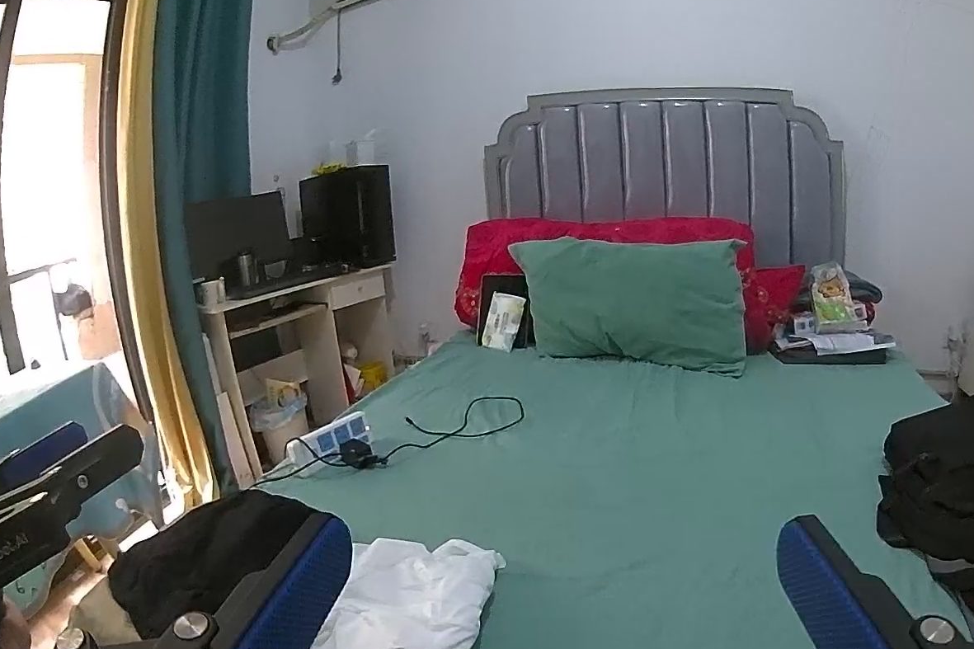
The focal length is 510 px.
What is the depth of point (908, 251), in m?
1.733
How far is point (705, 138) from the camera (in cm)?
173.8
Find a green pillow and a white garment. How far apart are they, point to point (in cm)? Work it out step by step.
Green pillow: at (621, 300), depth ≈ 137.1 cm
White garment: at (406, 616), depth ≈ 49.6 cm
Difference across the image ≈ 57.4 cm
Depth difference = 137.1 - 49.6 = 87.5 cm
Total distance = √(difference across the image² + depth difference²) = √(57.4² + 87.5²) = 104.6 cm
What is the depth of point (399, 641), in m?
0.459
